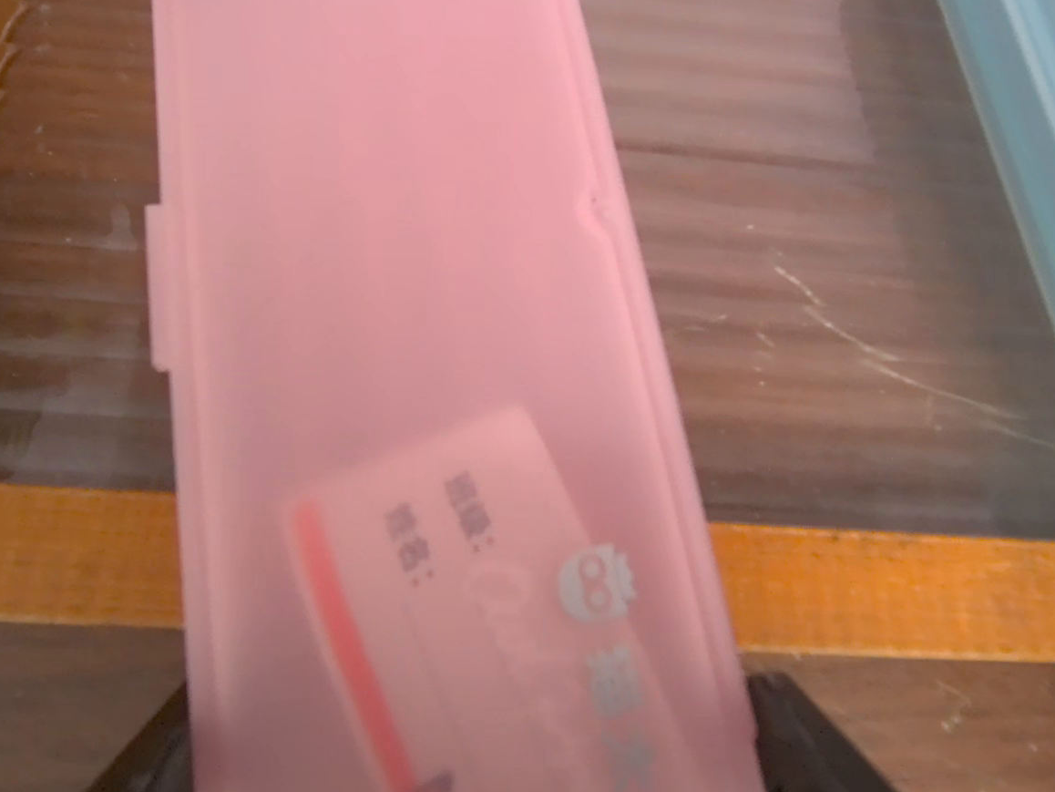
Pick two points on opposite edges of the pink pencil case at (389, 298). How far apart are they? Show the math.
True size ~ 7.7 cm
Edge pixels: (152, 321), (643, 274)
Size in pixels = sqrt((643 - 152)**2 + (321 - 274)**2) = 493 px
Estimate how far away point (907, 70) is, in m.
0.155
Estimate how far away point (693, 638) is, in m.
0.083
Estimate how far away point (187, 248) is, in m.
0.096
